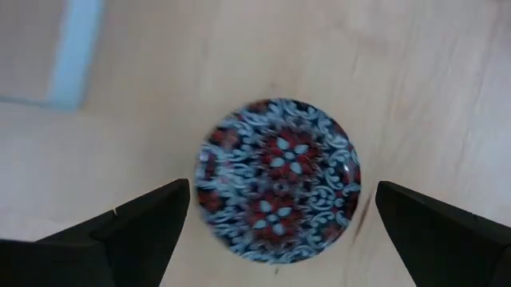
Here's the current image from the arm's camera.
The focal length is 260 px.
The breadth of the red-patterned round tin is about 6.2 cm.
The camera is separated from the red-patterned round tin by 9.5 cm.
